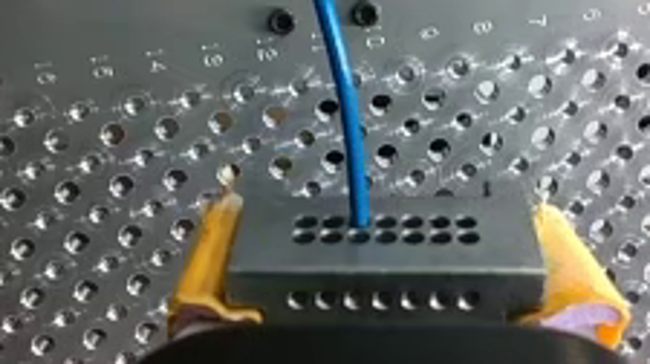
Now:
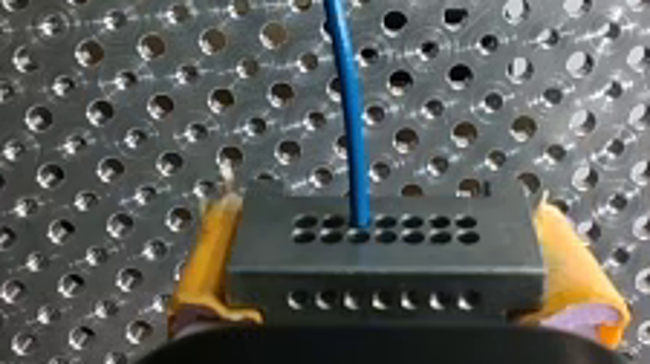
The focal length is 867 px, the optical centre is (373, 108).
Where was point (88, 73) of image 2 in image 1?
[120, 202]
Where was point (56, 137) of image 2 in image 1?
[92, 257]
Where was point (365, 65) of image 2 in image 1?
hidden
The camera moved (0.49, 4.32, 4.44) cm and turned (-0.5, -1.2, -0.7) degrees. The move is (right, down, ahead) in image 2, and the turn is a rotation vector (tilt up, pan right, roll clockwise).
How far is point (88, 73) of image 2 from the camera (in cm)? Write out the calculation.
Match in image 1: (120, 202)
Lens distortion: small
Without the rotation = (120, 202) rotated by (0.5, 1.2, 0.7) degrees = (139, 191)
Disparity in y = 191 − 73 = 118 px
Pixels from centre = 191 − 108 = 83 px
Depth = (focal length × move down − pixels from centre × move ahead) ÷ disparity = (867 × 4.32 − 83 × 4.44) ÷ 118 = (3745.44 − 368.52) ÷ 118 = 3376.92 ÷ 118 = 28.6 cm
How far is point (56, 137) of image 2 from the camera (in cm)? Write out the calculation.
Match in image 1: (92, 257)
Lens distortion: small
Without the rotation = (92, 257) rotated by (0.5, 1.2, 0.7) degrees = (111, 245)
Disparity in y = 245 − 137 = 108 px
Pixels from centre = 245 − 108 = 137 px
Depth = (focal length × move down − pixels from centre × move ahead) ÷ disparity = (867 × 4.32 − 137 × 4.44) ÷ 108 = (3745.44 − 608.28) ÷ 108 = 3137.16 ÷ 108 = 29.0 cm
